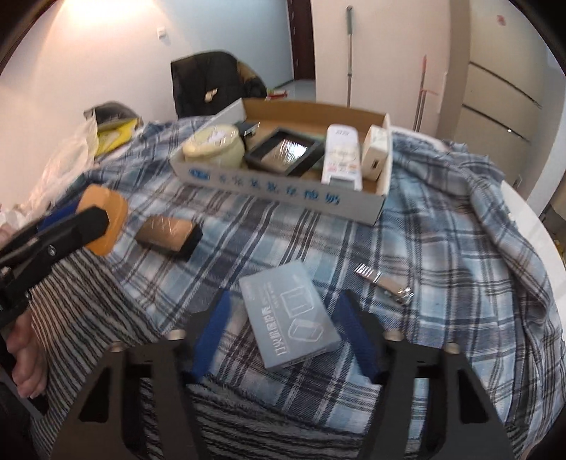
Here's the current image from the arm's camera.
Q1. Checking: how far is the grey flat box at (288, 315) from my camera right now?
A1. About 4.9 inches

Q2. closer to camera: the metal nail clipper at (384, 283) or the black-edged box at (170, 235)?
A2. The metal nail clipper

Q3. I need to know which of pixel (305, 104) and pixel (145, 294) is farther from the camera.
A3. Pixel (305, 104)

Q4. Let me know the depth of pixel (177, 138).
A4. About 12.6 inches

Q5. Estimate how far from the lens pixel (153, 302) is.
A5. About 6.0 inches

